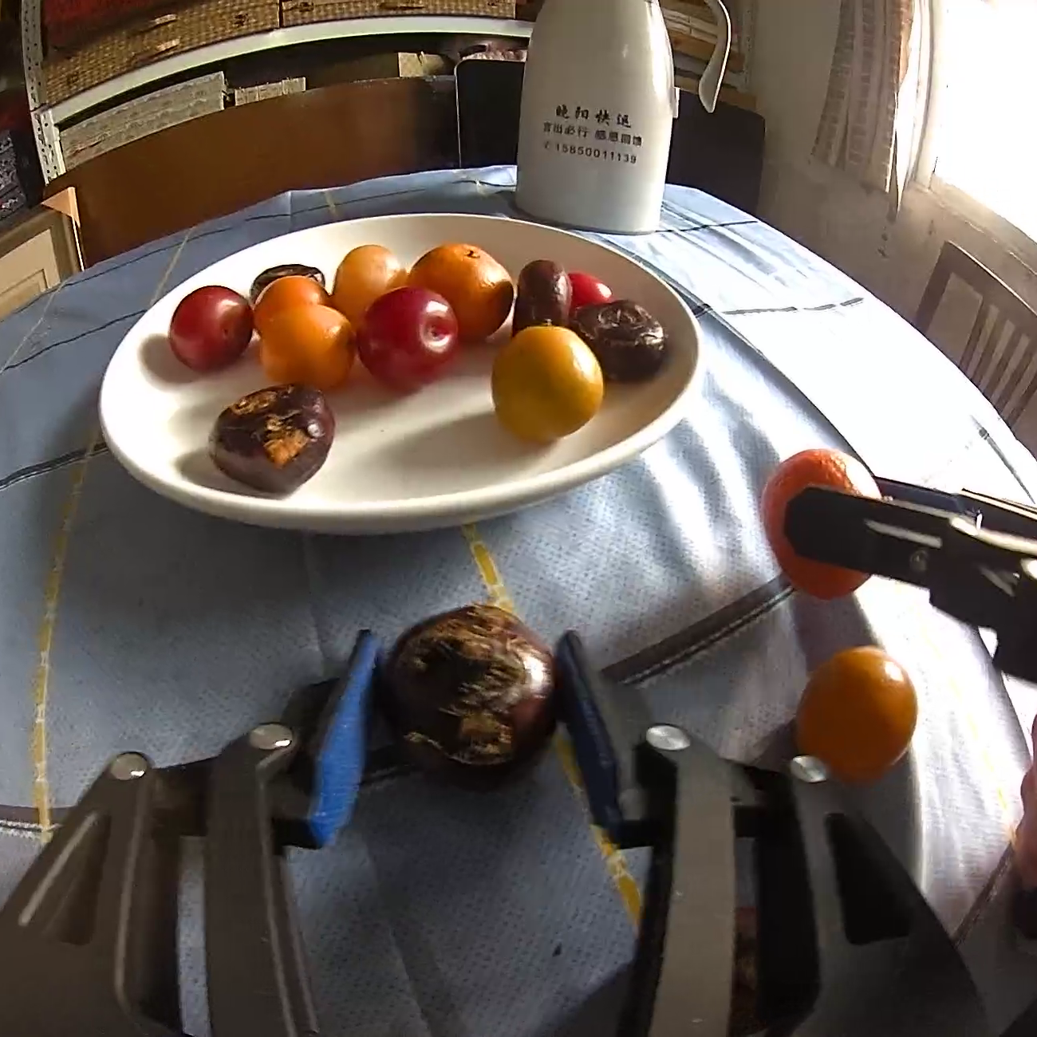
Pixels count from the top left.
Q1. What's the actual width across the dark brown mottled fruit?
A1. The true width of the dark brown mottled fruit is 1.5 in.

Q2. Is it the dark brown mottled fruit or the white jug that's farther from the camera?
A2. Between the dark brown mottled fruit and the white jug, the object deeper in the scene is the white jug.

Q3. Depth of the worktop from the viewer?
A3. Looking through the camera, the worktop is about 5.3 in away.

